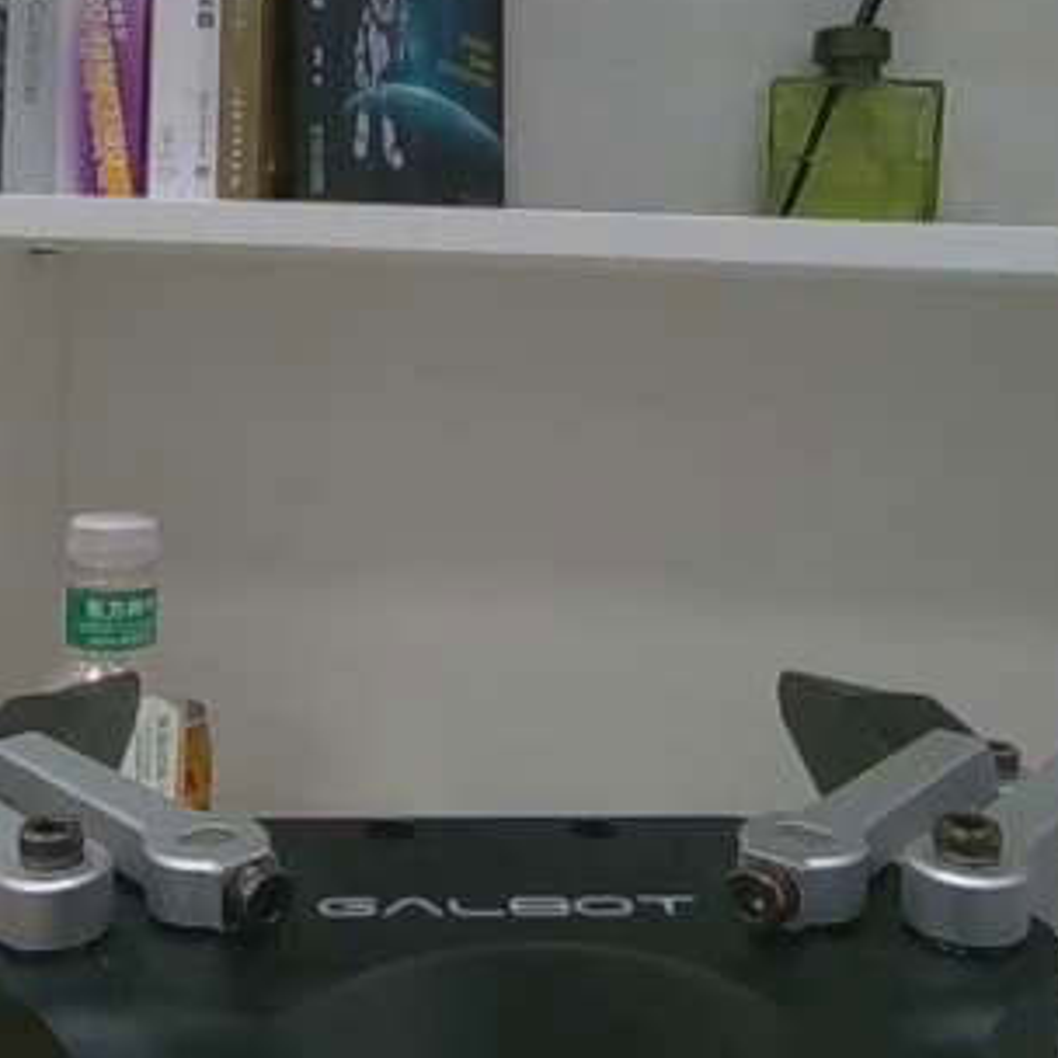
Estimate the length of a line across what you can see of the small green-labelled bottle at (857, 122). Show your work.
Physical size ≈ 9.0 cm
Edges: (766, 118), (940, 126)
Size in pixels = √((940 - 766)² + (126 - 118)²) = 174 px
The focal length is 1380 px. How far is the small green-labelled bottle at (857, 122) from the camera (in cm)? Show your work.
Distance = focal length × physical size / size in pixels = 1380 × 9.0 / 174 = 71.4 cm
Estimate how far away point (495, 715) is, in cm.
80.6
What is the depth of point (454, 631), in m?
0.81
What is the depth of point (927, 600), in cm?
77.3
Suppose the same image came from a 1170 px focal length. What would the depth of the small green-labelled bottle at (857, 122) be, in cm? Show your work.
Distance = focal length × physical size / size in pixels = 1170 × 9.0 / 174 = 60.5 cm
